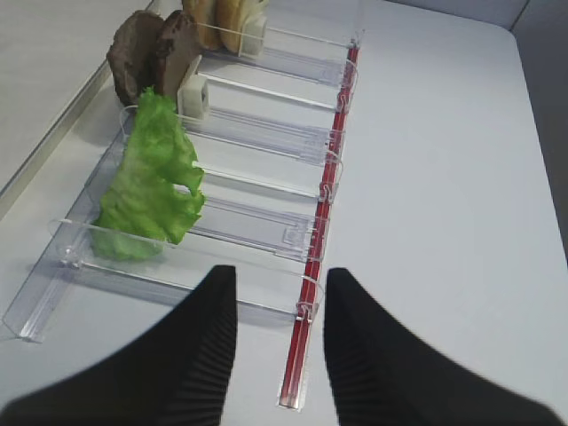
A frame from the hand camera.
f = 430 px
In the photo, the red strip near (300, 335) is found to the right of the gripper.
Counting only the direction the gripper points, the red strip near (300, 335) is ahead of the jaw tips by 134 millimetres.
